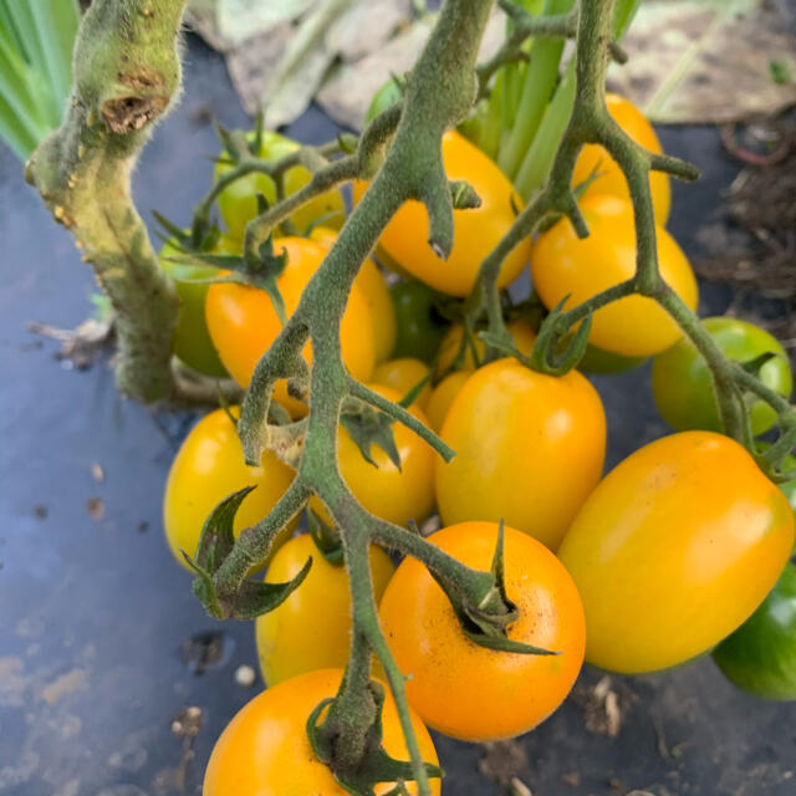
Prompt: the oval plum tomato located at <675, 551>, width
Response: about 3cm

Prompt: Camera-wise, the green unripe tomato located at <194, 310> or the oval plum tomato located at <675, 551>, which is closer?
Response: the oval plum tomato

